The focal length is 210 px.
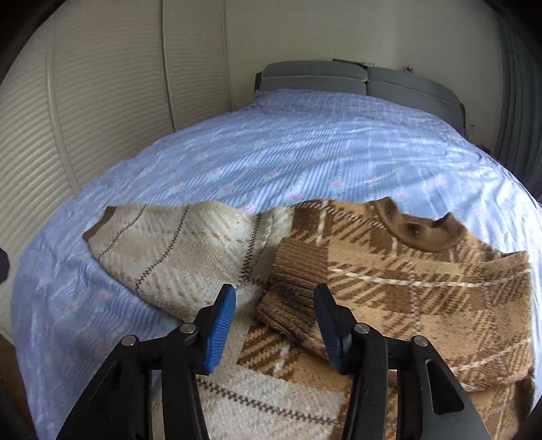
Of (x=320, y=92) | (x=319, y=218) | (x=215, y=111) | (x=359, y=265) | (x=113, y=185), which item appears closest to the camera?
(x=359, y=265)

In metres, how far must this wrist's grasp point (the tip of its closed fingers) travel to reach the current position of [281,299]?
0.029

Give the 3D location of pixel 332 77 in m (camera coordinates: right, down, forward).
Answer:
(0.471, -1.259, 1.302)

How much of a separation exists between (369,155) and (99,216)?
0.552 m

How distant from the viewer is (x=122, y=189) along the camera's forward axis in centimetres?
36.8

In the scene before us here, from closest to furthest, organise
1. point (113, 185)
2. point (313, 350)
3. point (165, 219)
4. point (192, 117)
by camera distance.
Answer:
point (313, 350) < point (165, 219) < point (113, 185) < point (192, 117)

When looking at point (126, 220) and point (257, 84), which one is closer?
point (126, 220)

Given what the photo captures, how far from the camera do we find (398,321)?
0.131 metres

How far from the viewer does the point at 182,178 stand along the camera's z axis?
0.350 meters

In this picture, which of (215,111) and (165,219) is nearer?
(165,219)

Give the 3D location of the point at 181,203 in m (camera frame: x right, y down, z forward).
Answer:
(-0.137, -0.043, 0.284)

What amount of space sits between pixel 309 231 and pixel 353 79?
5.693ft

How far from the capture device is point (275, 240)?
0.673ft

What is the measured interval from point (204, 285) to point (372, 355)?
0.144m

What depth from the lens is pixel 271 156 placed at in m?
0.380

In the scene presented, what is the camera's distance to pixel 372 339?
0.064 metres

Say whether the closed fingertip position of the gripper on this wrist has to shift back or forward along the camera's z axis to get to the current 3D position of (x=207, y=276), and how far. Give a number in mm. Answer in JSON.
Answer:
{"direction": "forward", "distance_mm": 48}

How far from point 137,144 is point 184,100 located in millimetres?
590

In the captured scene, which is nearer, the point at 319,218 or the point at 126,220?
the point at 319,218

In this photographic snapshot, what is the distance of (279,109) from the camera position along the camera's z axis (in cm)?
104.7

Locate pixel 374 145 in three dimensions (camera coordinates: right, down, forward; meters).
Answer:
(0.244, -0.214, 0.435)

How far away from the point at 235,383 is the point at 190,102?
6.295 ft

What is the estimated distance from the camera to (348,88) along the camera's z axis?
128.2 cm

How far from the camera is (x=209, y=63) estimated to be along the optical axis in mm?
1421

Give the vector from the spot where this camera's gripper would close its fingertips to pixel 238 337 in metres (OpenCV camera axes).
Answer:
(-0.027, 0.040, 0.008)

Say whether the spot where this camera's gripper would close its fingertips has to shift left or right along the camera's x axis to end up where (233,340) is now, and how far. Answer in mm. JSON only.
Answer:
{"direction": "left", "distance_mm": 30}

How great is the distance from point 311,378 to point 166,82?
1785 mm
